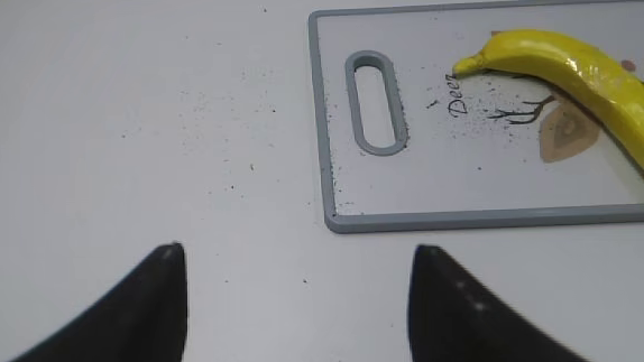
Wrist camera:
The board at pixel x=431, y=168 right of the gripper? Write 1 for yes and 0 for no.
1

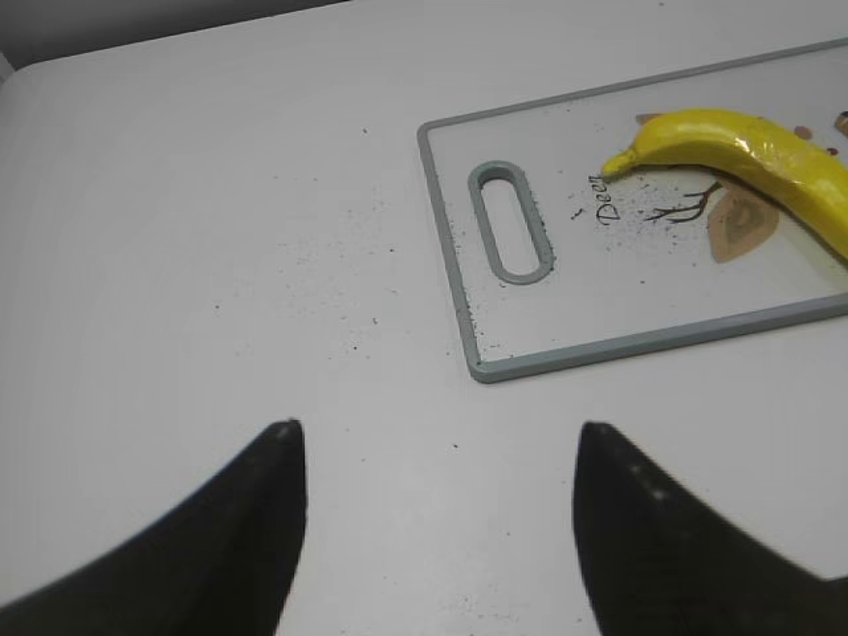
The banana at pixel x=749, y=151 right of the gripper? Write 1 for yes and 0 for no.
1

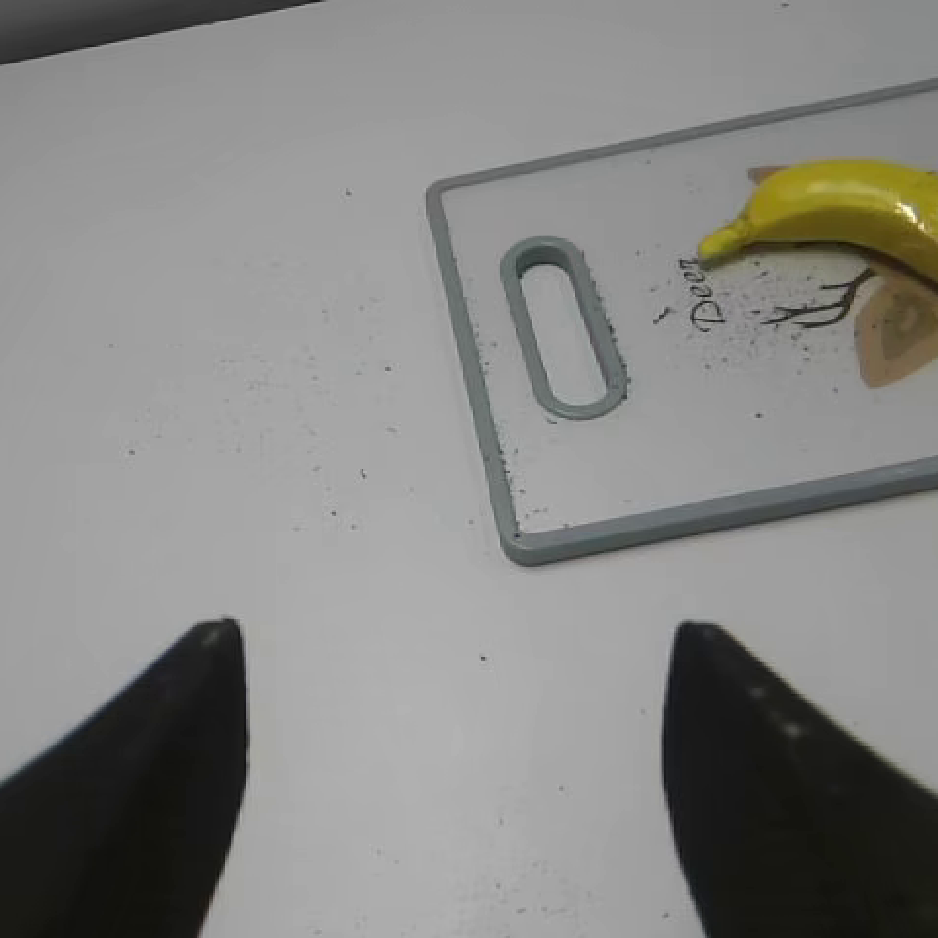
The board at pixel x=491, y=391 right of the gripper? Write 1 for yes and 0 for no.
1

